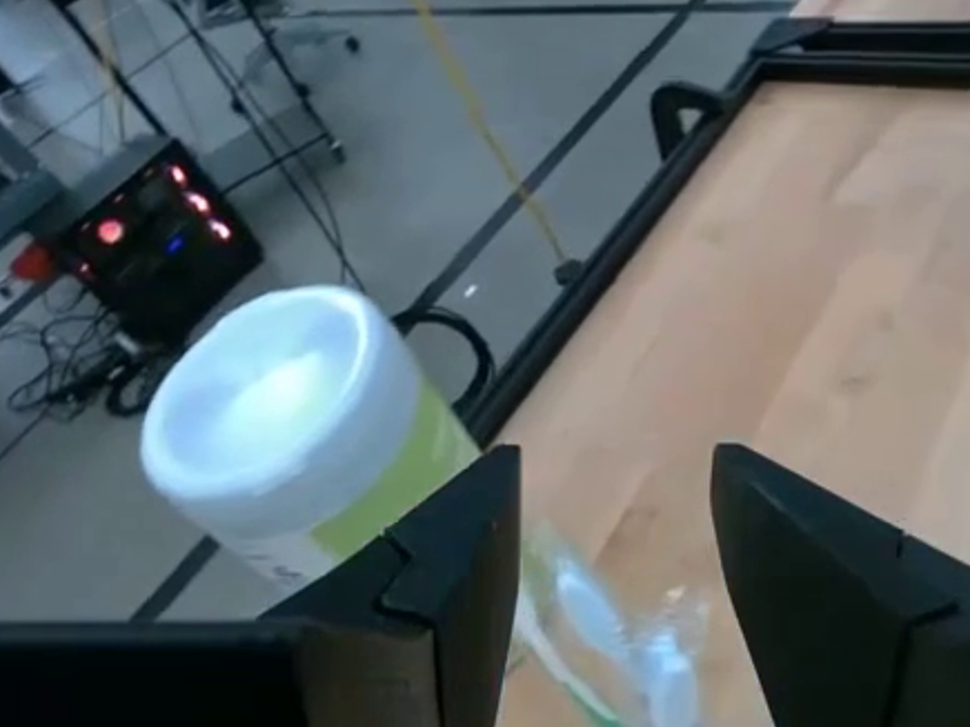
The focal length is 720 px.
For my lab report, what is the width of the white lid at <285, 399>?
Roughly 0.099 metres.

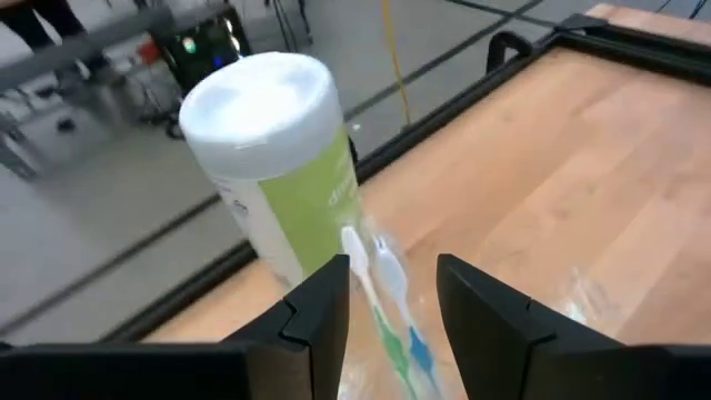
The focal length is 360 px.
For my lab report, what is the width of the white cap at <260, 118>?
Roughly 0.099 metres.

